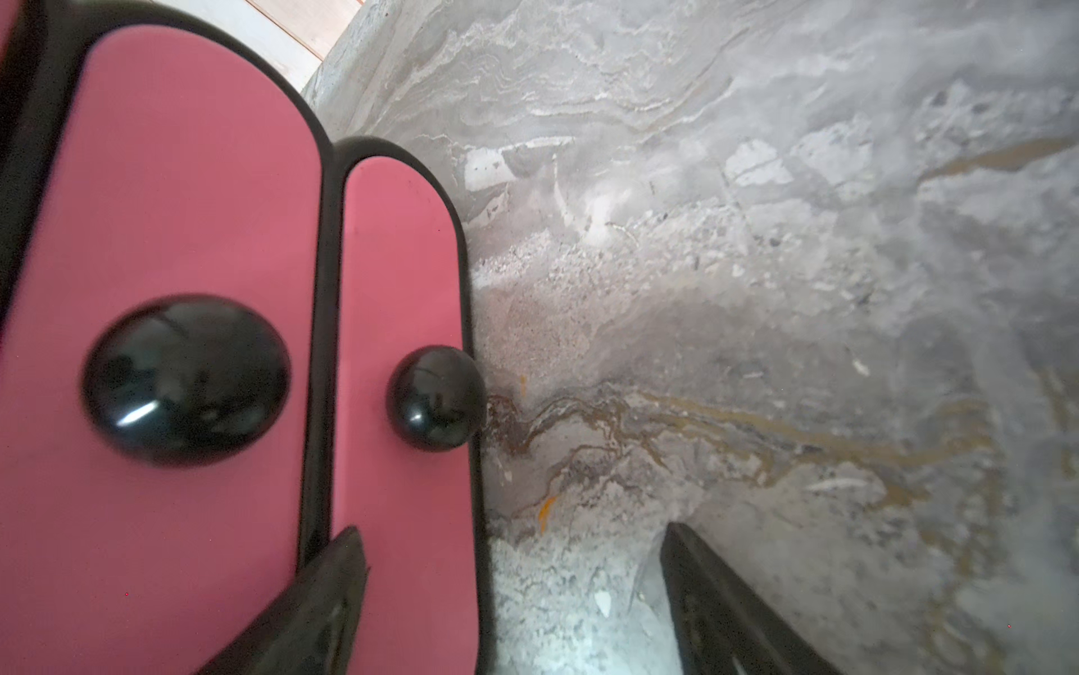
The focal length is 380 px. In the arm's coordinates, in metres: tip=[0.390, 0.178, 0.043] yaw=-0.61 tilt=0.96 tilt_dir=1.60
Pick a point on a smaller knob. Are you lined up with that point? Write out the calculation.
Smaller knob: at (434, 397)
Spot straight below the gripper: (583, 527)
Error right in the image ~ -0.024 m
Error up in the image ~ 0.036 m
Image right, in the arm's axes = (cos(yaw), sin(yaw)) = (cos(-0.61), sin(-0.61)) = (0.820, -0.573)
Image up, in the arm's axes = (-sin(yaw), cos(yaw)) = (0.573, 0.820)
Move = error right * image right + error up * image up = -0.024 * (0.820, -0.573) + 0.036 * (0.573, 0.820) = (0.001, 0.043) m
Target = tip + move = (0.390, 0.178) + (0.001, 0.043) = (0.391, 0.221) m
Distance to move = sqrt(0.001**2 + 0.043**2) = 0.043 m
Lined up (within 0.02 m)? 0.043 >= 0.02, so no
